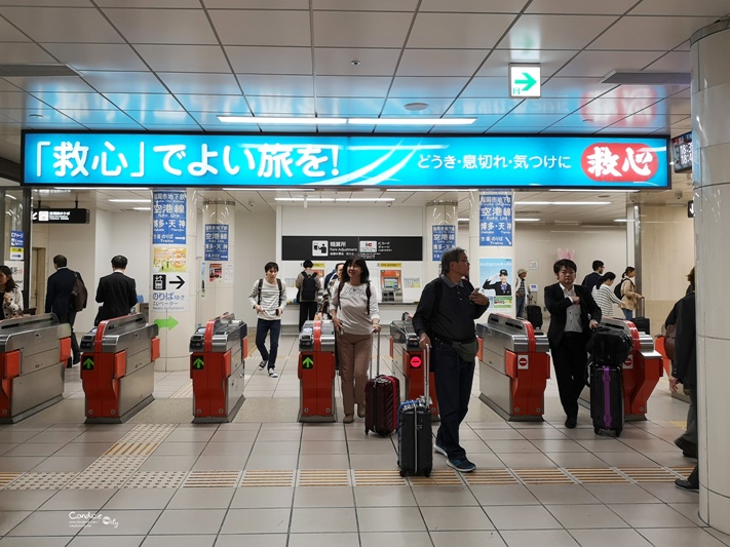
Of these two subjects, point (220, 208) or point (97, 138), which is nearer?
point (97, 138)

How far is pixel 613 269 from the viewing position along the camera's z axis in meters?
17.0

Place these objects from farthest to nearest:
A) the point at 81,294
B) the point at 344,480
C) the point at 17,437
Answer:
the point at 81,294 > the point at 17,437 > the point at 344,480

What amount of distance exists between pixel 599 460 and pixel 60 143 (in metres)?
5.43

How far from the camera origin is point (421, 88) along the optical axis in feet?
15.8

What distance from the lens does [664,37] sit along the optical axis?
153 inches

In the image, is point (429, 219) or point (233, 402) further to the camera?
point (429, 219)

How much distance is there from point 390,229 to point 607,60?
9232mm

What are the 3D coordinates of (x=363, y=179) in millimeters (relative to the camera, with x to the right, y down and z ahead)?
(-11, -882, 5081)

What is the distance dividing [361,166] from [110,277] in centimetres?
404

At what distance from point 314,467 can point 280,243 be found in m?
9.44

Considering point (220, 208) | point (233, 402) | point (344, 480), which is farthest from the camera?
point (220, 208)

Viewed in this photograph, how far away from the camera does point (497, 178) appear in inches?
200

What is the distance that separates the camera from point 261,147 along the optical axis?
5.03 metres

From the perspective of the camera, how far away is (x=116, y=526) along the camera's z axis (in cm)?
310

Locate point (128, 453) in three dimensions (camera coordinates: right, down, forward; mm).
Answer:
(-1956, 1488, 4441)

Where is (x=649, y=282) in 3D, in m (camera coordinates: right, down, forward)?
(6.15, 0.20, 11.99)

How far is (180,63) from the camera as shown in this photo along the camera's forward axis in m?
4.27

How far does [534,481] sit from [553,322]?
1897 millimetres

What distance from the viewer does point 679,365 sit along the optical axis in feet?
13.0

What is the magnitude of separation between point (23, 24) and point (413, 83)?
2.93 metres

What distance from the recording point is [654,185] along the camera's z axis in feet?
17.1

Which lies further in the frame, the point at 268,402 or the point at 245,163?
the point at 268,402
